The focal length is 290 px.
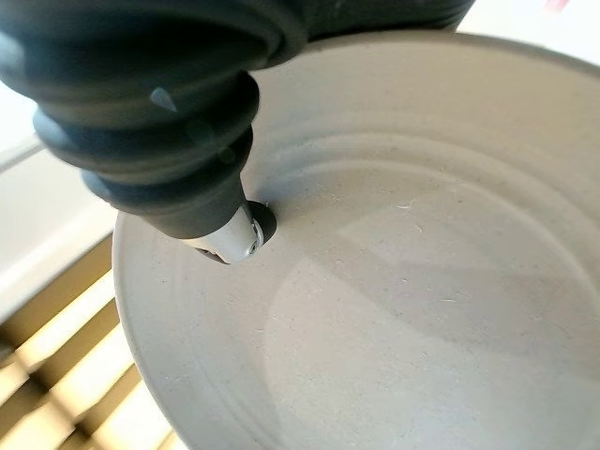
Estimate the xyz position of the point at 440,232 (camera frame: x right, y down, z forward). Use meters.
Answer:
(0.052, -0.002, 0.103)

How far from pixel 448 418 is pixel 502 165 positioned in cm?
10.2

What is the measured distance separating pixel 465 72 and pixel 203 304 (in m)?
0.138

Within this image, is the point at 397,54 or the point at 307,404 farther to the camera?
the point at 307,404

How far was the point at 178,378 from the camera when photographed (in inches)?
6.43

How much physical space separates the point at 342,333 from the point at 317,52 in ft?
0.349

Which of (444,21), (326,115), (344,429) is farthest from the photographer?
(344,429)

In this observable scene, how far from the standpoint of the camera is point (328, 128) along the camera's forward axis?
98 millimetres

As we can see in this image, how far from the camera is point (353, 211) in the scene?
0.109 metres

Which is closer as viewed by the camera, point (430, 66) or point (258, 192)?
point (430, 66)

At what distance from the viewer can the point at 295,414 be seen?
0.155 metres

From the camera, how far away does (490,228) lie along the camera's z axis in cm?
9.9

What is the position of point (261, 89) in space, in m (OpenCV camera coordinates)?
(-0.009, -0.046, 0.090)

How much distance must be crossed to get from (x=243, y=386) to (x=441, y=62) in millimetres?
164

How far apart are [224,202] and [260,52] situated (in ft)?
0.114

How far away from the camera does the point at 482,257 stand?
0.102m

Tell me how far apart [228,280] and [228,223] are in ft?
0.207

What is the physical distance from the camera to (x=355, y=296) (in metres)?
0.122

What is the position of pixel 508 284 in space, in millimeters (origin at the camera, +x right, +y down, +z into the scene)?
(75, 16, 101)

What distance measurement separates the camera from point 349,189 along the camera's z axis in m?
0.107

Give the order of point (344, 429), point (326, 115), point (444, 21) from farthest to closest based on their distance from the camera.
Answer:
1. point (344, 429)
2. point (326, 115)
3. point (444, 21)

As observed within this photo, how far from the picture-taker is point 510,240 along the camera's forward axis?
0.097 meters

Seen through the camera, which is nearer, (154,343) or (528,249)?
(528,249)
